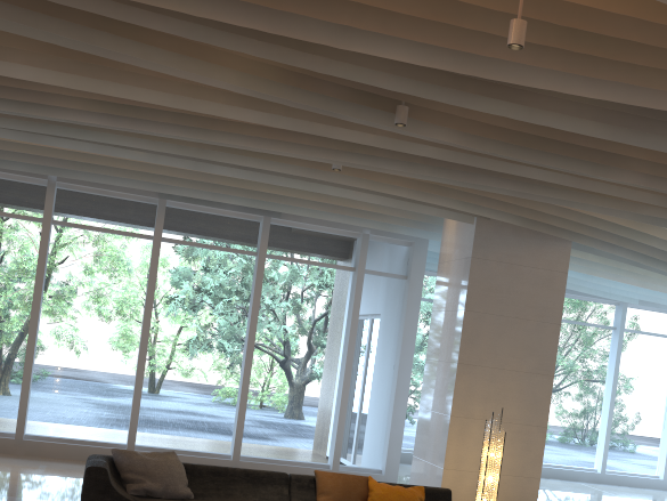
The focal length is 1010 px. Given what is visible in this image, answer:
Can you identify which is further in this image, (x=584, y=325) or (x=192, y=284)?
(x=584, y=325)

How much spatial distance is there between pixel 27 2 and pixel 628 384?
1544 centimetres

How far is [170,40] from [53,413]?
25.5 ft

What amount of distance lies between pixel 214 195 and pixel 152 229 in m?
1.20

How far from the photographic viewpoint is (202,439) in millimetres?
13641

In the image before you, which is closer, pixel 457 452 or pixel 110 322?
pixel 457 452

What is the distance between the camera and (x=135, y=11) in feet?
19.9

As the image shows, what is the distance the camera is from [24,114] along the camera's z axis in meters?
9.31

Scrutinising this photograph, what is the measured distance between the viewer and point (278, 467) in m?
13.6

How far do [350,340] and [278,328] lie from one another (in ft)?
3.28

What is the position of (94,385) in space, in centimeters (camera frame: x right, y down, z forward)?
(-313, 177, 1341)

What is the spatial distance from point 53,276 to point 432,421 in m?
5.26

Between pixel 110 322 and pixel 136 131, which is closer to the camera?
pixel 136 131

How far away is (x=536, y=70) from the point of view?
239 inches

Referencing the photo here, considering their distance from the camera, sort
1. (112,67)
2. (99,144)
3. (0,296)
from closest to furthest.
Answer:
(112,67) < (99,144) < (0,296)

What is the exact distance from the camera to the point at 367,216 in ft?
43.6

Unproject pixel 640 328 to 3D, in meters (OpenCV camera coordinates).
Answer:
(5.99, 1.49, 19.37)

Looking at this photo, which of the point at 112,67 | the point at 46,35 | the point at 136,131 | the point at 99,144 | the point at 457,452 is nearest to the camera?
the point at 46,35

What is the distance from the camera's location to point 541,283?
12.0 m

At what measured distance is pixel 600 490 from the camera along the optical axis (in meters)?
17.5

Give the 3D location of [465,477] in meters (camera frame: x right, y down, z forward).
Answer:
(1.55, 2.66, 11.62)

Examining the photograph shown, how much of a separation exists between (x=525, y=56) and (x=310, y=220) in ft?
26.8

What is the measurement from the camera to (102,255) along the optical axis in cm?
1356
